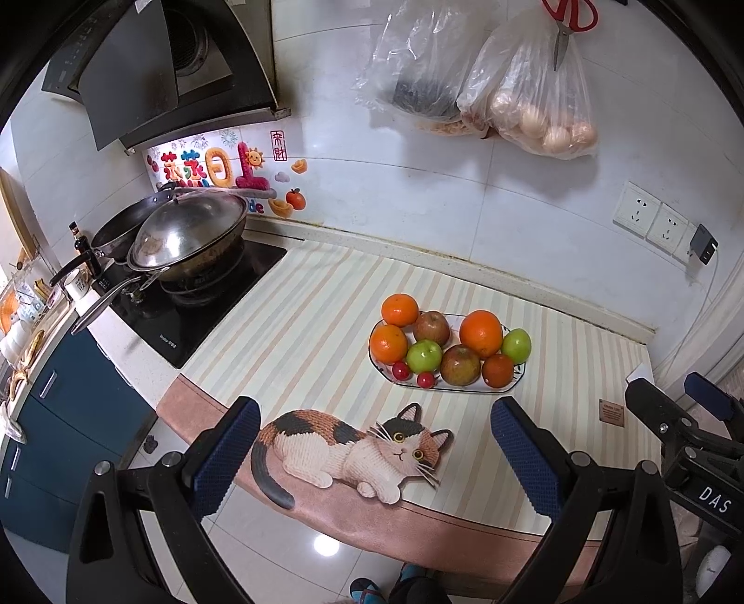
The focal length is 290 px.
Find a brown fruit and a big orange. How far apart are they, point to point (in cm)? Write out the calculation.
Brown fruit: at (461, 364), depth ≈ 40.6 cm
Big orange: at (481, 334), depth ≈ 43.0 cm
Difference across the image ≈ 5.9 cm
Depth difference = 43.0 − 40.6 = 2.4 cm
Total distance = √(difference across the image² + depth difference²) = √(5.9² + 2.4²) = 6.4 cm
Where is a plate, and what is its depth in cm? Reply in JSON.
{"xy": [479, 386], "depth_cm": 43.1}
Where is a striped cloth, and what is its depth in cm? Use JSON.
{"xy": [290, 347], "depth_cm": 50.3}
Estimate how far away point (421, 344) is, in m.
0.427
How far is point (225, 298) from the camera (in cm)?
58.5
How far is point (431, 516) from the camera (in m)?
0.311
